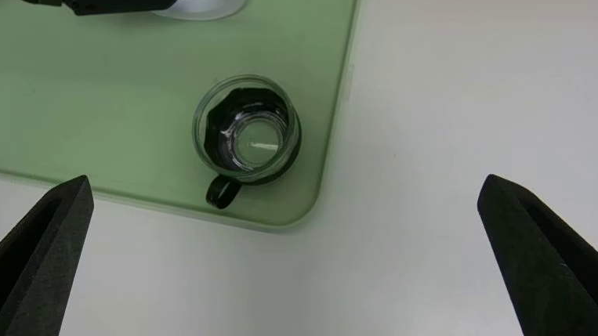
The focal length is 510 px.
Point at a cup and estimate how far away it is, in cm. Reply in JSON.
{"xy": [248, 129], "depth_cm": 41.3}
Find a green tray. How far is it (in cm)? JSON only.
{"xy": [77, 92], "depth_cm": 46.9}
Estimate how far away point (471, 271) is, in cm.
35.6
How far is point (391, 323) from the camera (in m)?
0.366
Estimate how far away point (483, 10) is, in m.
0.378
